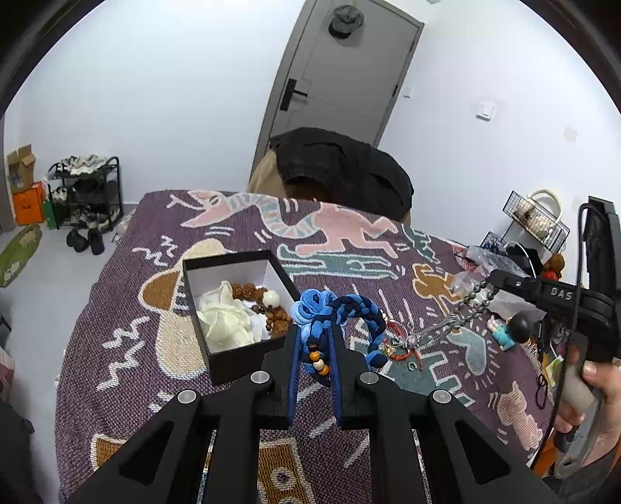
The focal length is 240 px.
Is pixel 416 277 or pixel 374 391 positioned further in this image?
pixel 416 277

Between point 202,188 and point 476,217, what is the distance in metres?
1.717

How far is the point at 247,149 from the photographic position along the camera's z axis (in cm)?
144.4

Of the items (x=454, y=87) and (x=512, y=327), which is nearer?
(x=512, y=327)

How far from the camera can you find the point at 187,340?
214 millimetres

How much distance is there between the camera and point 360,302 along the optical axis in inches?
5.47

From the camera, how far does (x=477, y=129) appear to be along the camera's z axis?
0.835 metres

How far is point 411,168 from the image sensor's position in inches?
51.94

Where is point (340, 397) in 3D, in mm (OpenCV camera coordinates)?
(9, 43, 72)

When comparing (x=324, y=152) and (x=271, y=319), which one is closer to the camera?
(x=271, y=319)

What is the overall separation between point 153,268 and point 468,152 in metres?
1.334

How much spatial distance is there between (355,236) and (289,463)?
1.402 feet

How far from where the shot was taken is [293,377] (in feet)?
0.262

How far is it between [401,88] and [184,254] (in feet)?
6.148

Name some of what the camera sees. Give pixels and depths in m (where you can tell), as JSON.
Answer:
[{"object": "metal bead chain", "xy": [472, 299]}, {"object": "braided blue cord bracelet", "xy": [348, 309]}, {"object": "open black box", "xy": [233, 306], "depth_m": 0.214}]

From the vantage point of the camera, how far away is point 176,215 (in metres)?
0.362

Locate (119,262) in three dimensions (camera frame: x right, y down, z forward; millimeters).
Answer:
(-259, -10, 243)

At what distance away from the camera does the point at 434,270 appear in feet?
1.631
